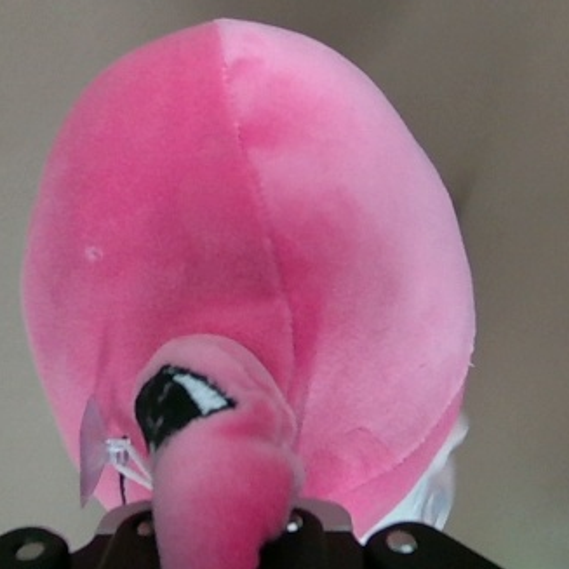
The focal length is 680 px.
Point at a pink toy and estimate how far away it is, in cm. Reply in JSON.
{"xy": [249, 282], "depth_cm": 17.8}
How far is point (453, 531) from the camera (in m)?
0.672
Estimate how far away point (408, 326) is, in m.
0.189
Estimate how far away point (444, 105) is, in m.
0.453
